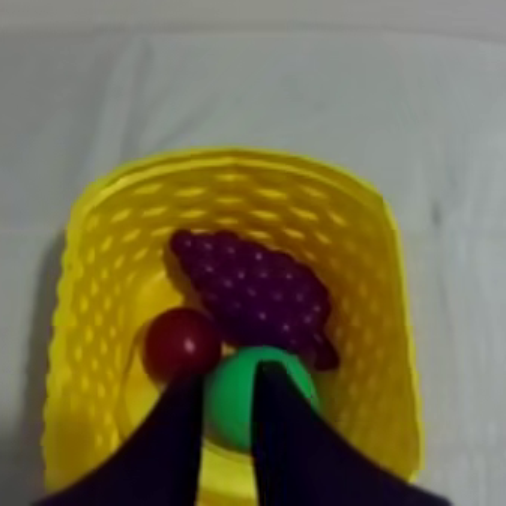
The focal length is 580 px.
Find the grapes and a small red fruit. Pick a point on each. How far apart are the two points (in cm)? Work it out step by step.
Grapes: at (251, 290), depth ~ 36.7 cm
Small red fruit: at (180, 343), depth ~ 35.7 cm
Difference across the image ~ 5.5 cm
Depth difference = 36.7 - 35.7 = 1.0 cm
Total distance = sqrt(difference across the image**2 + depth difference**2) = sqrt(5.5**2 + 1.0**2) = 5.6 cm
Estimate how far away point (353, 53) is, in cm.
53.0
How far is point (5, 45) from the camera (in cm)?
54.3
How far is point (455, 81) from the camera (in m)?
0.513
